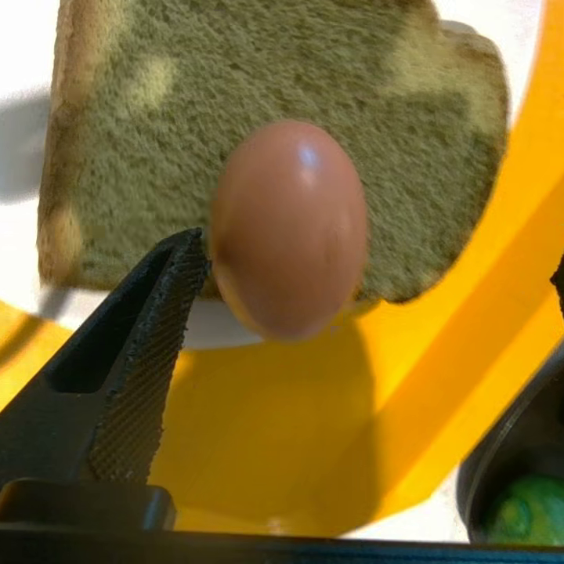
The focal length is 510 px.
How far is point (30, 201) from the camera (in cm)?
14.0
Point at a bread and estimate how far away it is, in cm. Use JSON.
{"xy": [182, 71], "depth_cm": 12.7}
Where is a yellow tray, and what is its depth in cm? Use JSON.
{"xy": [321, 428], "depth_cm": 23.6}
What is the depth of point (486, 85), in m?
0.158
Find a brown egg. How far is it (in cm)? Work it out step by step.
Position in the image: (287, 229)
Endpoints: (288, 121), (288, 339)
Apparent size = 339 - 121 = 218 px
Physical size ≈ 5.6 cm
Distance = focal length · physical size / apparent size = 510 · 5.6 / 218 = 13.1 cm
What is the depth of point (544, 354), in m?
0.229
